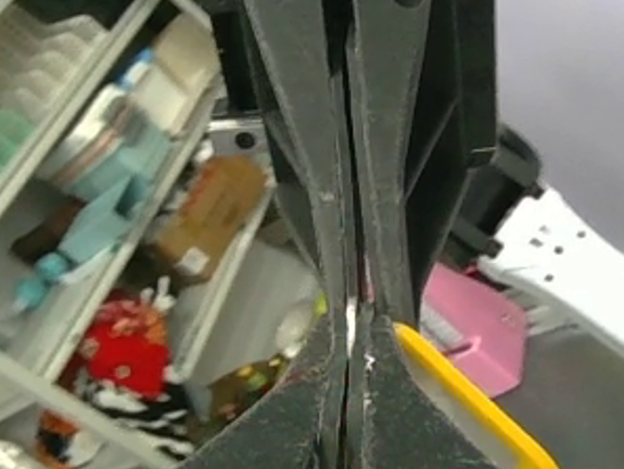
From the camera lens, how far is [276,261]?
3.120 meters

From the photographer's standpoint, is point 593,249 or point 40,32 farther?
point 40,32

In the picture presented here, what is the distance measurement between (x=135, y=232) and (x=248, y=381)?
529 mm

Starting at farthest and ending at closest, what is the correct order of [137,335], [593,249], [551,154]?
1. [137,335]
2. [551,154]
3. [593,249]

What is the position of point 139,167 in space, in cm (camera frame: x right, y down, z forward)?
(-47.4, -18.7, 234.7)

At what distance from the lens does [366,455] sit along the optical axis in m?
0.083

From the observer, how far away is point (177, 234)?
2.375m

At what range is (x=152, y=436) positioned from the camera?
209.1cm

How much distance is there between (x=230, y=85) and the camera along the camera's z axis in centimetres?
23.0

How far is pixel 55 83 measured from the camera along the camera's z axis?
2438 mm

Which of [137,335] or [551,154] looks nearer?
[551,154]

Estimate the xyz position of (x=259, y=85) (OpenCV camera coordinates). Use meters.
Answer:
(-0.013, -0.037, 0.208)

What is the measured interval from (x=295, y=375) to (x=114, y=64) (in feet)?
8.393

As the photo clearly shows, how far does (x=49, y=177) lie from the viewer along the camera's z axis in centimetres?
237.4

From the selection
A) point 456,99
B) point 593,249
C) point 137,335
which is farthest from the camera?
point 137,335

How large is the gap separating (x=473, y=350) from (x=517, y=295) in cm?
11.9

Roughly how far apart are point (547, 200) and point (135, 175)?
1.931 m

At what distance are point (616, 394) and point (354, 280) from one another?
0.686 meters

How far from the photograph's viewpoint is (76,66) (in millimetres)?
2461

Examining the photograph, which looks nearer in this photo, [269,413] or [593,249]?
[269,413]

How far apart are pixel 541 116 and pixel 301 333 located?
81.17 inches

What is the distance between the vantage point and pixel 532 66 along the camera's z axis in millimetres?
707

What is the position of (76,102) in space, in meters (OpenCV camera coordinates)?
(-0.647, -0.367, 2.348)
